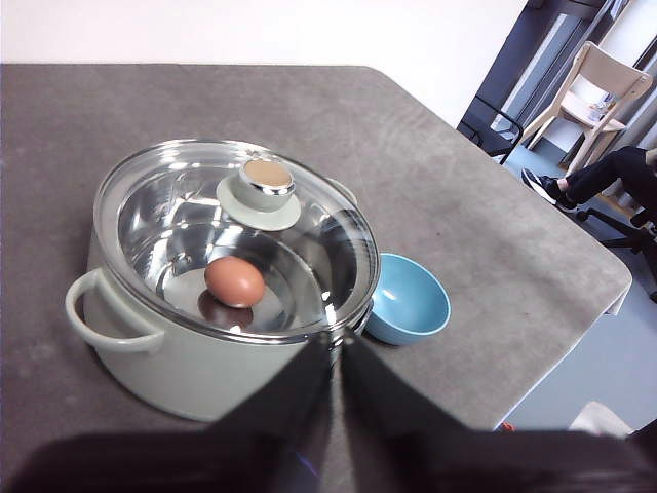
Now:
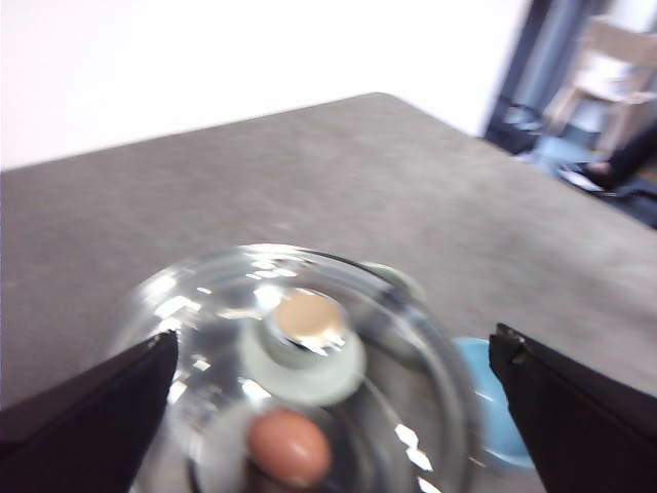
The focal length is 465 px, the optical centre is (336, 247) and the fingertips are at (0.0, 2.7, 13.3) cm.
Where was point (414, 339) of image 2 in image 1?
[339, 219]
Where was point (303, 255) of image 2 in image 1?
[272, 154]
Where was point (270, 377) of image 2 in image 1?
[233, 210]
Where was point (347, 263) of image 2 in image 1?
[305, 169]
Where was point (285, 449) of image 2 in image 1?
[234, 281]
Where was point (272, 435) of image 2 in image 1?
[226, 272]
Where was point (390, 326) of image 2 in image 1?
[326, 216]
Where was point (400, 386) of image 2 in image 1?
[322, 259]
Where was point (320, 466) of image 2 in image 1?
[257, 298]
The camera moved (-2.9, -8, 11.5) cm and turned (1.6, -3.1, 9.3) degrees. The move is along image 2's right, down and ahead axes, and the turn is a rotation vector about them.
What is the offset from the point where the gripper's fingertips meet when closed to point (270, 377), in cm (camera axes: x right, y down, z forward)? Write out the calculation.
Same point in image 1: (233, 210)
Lens distortion: small
Corrected for the turn = (233, 210) rotated by (-1.6, 3.1, -9.3) degrees = (256, 238)
Shift in y = 238 − 377 = -139 px
Pixels from centre = 238 − 247 = -9 px
Depth = (focal length × move down − pixels from centre × move ahead) ÷ shift = (465 × (-8) − (-9) × 11.5) ÷ (-139) = (-3720 − (-103.5)) ÷ (-139) = -3616.5 ÷ (-139) = 26.0 cm
Right of the camera = (x − centre x) × depth ÷ focal length = (270 − 336) × 26.0 ÷ 465 = -3.7 cm
Down from the camera = (y − centre y) × depth ÷ focal length = (377 − 247) × 26.0 ÷ 465 = 7.3 cm
Offset = (right, down, depth) − fingertips = (-3.7, 7.3, 26.0) − (0.0, 2.7, 13.3) = (-3.7, 4.6, 12.7) cm
If I closed now, would that point be between the fingertips? no
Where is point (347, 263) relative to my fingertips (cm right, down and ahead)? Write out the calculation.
Same point in image 1: (305, 169)
Lens distortion: small
Corrected for the turn = (305, 169) rotated by (-1.6, 3.1, -9.3) degrees = (319, 186)
Shift in y = 186 − 263 = -77 px
Pixels from centre = 186 − 247 = -61 px
Depth = (focal length × move down − pixels from centre × move ahead) ÷ shift = (465 × (-8) − (-61) × 11.5) ÷ (-77) = (-3720 − (-701.5)) ÷ (-77) = -3018.5 ÷ (-77) = 39.2 cm
Right of the camera = (x − centre x) × depth ÷ focal length = (347 − 336) × 39.2 ÷ 465 = 0.9 cm
Down from the camera = (y − centre y) × depth ÷ focal length = (263 − 247) × 39.2 ÷ 465 = 1.3 cm
Offset = (right, down, depth) − fingertips = (0.9, 1.3, 39.2) − (0.0, 2.7, 13.3) = (0.9, -1.4, 25.9) cm
If I closed now, would that point be between the fingertips? no
